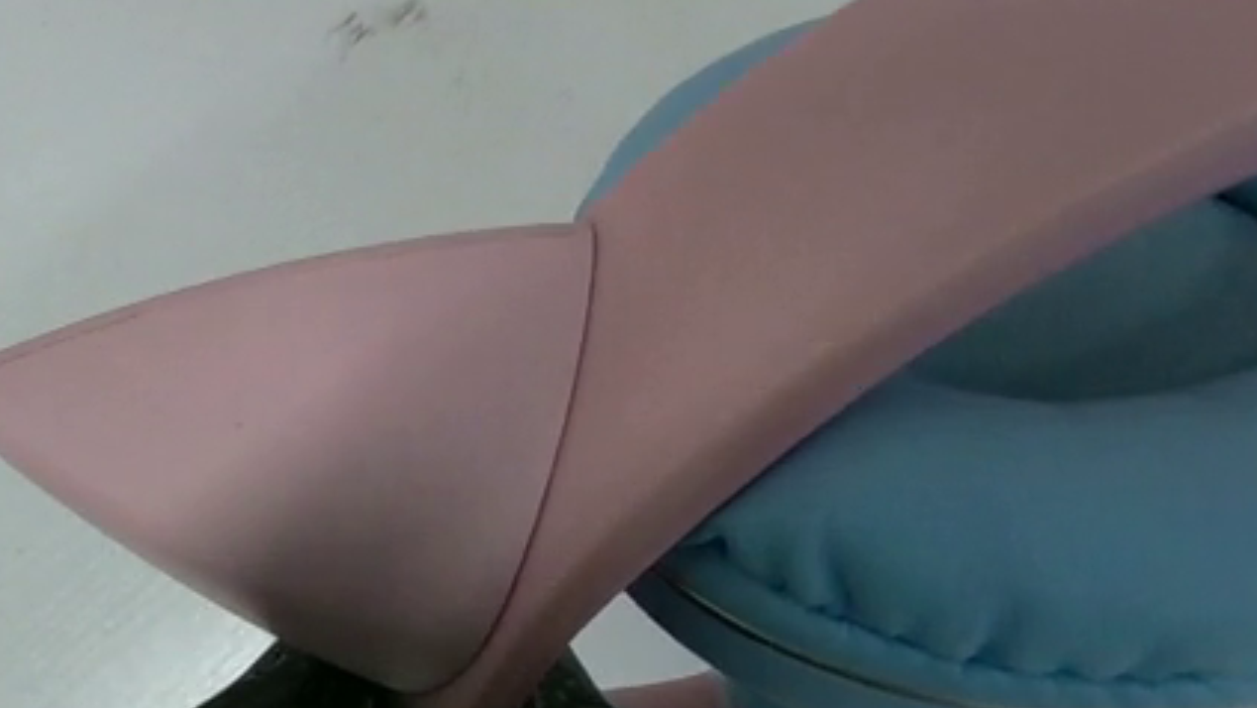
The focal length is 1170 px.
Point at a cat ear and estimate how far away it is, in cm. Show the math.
Position in the image: (319, 438)
Endpoints: (264, 271), (336, 666)
Size in pixels = √((336 − 264)² + (666 − 271)²) = 402 px
True size ≈ 3.8 cm
Depth = focal length × true size ÷ size in pixels = 1170 × 3.8 ÷ 402 = 11.1 cm
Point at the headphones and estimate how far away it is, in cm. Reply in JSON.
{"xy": [1139, 531], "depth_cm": 10.6}
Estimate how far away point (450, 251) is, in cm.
10.6
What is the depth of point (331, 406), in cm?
10.4
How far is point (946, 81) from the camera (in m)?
0.089
